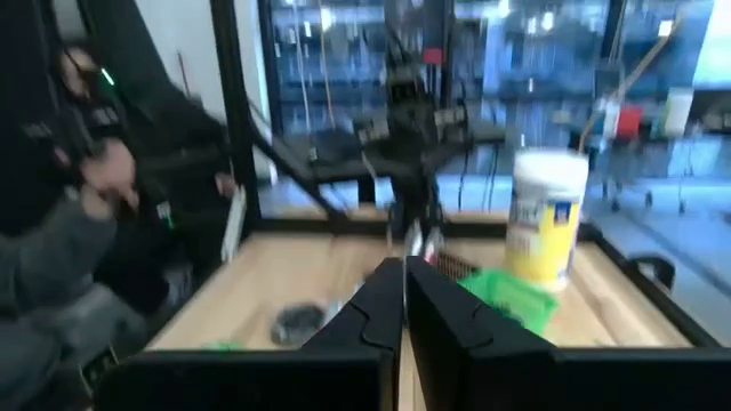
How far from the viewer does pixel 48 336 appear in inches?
28.10

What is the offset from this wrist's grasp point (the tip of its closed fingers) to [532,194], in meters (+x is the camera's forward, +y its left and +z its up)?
(0.460, -0.235, 0.036)

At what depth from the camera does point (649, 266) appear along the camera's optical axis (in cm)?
63.7

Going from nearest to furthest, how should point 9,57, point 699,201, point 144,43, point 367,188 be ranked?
point 367,188 → point 9,57 → point 144,43 → point 699,201

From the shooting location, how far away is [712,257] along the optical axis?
7.743ft

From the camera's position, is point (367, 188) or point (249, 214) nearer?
point (249, 214)

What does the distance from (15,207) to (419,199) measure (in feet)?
9.013

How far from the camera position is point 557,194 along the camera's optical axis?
1.811 feet

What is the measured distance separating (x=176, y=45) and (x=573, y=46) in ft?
11.582

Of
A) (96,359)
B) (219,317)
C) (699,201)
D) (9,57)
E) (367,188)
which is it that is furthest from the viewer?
(699,201)

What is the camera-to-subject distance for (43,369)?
657 mm

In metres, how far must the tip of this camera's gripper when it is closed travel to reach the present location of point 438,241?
0.540

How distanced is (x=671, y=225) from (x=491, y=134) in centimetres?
249.3

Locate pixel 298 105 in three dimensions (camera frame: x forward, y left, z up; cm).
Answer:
(358.4, 72.1, 97.0)

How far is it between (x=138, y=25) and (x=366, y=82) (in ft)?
6.053

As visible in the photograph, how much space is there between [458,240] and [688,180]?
369.6 cm

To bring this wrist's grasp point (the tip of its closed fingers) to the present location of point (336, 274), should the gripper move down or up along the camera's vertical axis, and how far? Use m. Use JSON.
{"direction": "down", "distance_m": 0.107}

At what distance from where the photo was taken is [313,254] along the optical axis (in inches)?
29.73

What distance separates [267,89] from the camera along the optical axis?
139.89 inches

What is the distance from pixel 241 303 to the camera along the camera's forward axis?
23.73 inches

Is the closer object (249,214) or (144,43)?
(249,214)

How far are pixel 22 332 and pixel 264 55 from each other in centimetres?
326.8

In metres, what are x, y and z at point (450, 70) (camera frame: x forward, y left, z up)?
(1.179, -0.247, 0.433)

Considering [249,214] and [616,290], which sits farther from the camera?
[249,214]

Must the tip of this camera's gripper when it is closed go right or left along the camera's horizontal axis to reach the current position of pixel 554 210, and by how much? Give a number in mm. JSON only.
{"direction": "right", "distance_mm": 265}

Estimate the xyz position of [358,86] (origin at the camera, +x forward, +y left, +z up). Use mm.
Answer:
(3483, 142, 1125)

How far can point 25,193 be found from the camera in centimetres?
223.7
